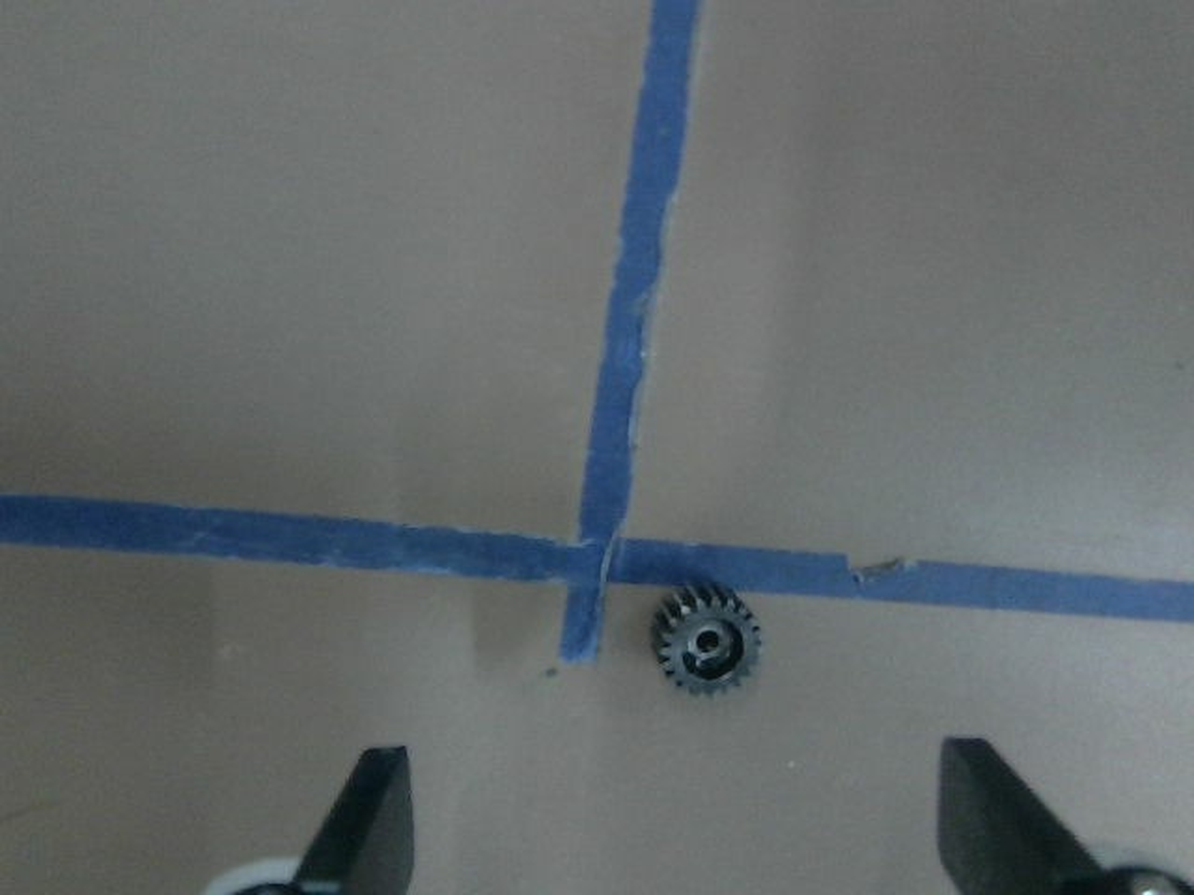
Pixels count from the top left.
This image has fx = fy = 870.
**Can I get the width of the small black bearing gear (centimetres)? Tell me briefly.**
About 2.3 cm.

